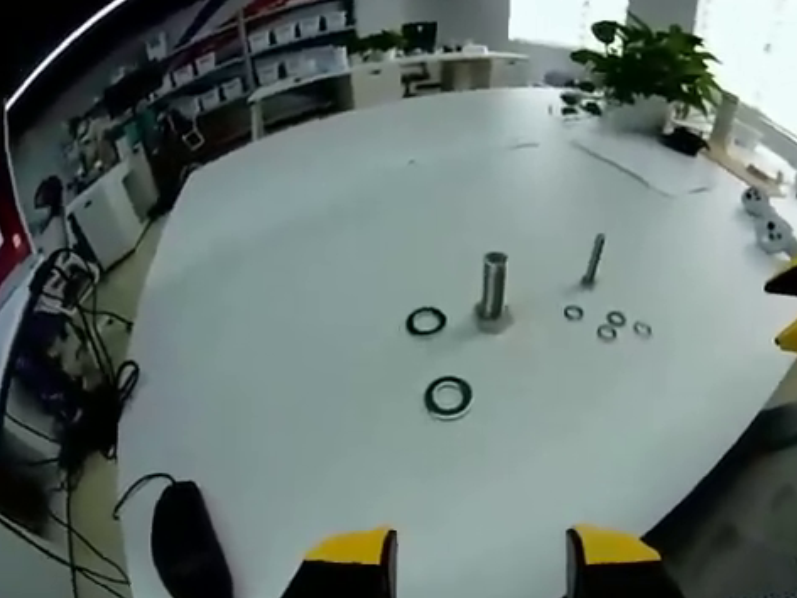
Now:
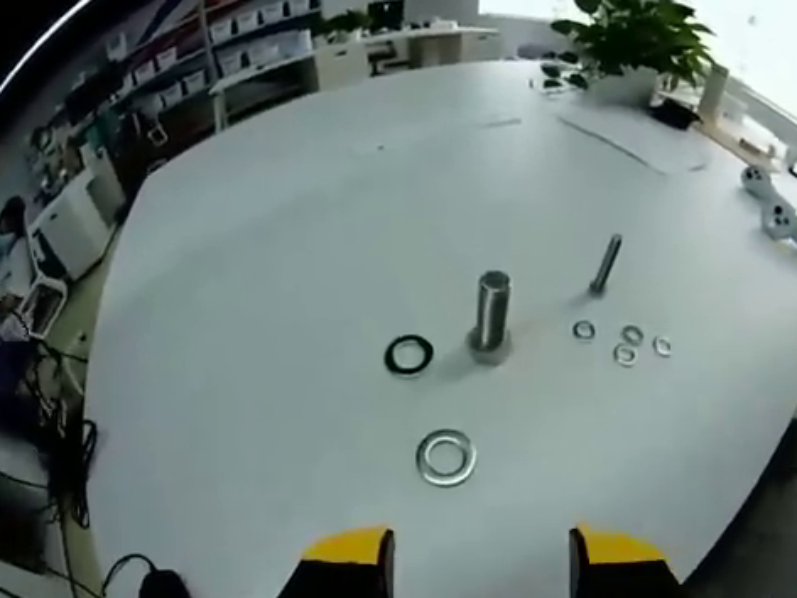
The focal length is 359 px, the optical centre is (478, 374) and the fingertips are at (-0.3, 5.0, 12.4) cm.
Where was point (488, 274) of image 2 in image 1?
[491, 254]
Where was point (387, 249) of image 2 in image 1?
[413, 243]
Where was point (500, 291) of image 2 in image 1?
[500, 266]
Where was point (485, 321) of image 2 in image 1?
[489, 293]
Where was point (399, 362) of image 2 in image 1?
[417, 326]
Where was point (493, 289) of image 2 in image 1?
[495, 264]
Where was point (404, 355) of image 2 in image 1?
[421, 322]
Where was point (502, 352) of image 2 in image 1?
[503, 322]
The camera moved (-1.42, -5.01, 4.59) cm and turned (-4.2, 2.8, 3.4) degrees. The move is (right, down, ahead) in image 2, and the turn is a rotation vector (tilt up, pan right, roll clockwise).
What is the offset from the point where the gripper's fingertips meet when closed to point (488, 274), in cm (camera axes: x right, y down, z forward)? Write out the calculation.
Match in image 1: (491, 254)
Lens distortion: too large to triangulate
Depth ≈ 20.5 cm
Right of the camera ≈ 0.6 cm
Down from the camera ≈ -5.9 cm
From the fingertips = (right, down, depth) - fingertips = (0.6, -5.9, 20.5) - (-0.3, 5.0, 12.4) = (0.9, -10.9, 8.1) cm
Would closing now pinch that exact spot? no
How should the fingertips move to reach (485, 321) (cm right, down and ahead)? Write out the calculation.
Match in image 1: (489, 293)
Lens distortion: small
Without the rotation = (489, 293) rotated by (4.2, -2.8, -3.4) degrees = (466, 265)
Parallax in y = 265 - 321 = -56 px
Pixels from centre = 265 - 374 = -109 px
Depth = (focal length * move down - pixels from centre * move ahead) / parallax = (359 * (-5.01) - (-109) * 4.59) / (-56) = (-1798.59 - (-500.31)) / (-56) = -1298.28 / (-56) = 23.2 cm
Right of the camera = (x - centre x) * depth / focal length = (485 - 478) * 23.2 / 359 = 0.5 cm
Down from the camera = (y - centre y) * depth / focal length = (321 - 374) * 23.2 / 359 = -3.4 cm
From the fingertips = (right, down, depth) - fingertips = (0.5, -3.4, 23.2) - (-0.3, 5.0, 12.4) = (0.8, -8.4, 10.8) cm
Would closing now pinch that exact spot? no
